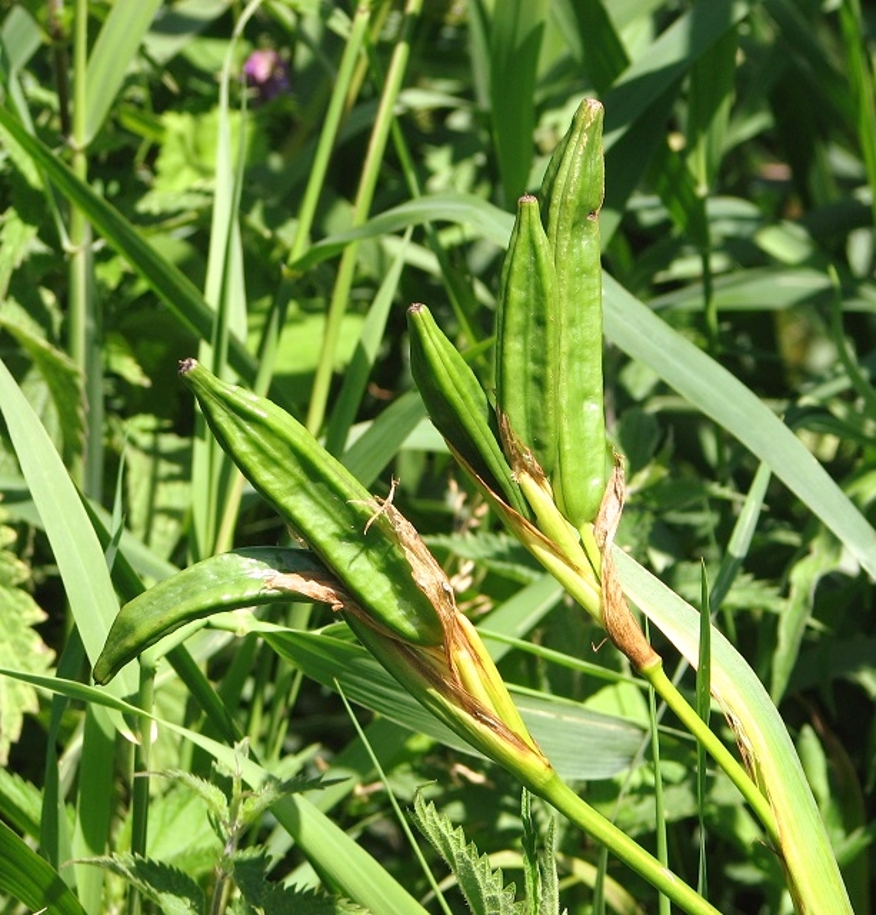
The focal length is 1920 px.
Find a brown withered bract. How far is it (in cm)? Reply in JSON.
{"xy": [610, 579], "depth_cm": 33.8}
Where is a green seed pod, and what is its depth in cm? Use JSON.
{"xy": [576, 313], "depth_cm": 33.8}
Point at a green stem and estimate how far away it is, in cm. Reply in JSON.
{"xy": [713, 747], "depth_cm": 33.3}
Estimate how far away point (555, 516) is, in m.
0.34
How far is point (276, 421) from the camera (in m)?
0.32
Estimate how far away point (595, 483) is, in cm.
33.8
